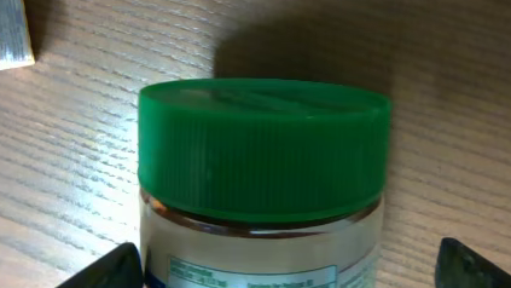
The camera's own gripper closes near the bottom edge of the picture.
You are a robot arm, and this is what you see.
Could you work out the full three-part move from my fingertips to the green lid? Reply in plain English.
The TCP reaches the green lid after a tool-frame translation of 0 cm to the left, 4 cm up and 0 cm back.
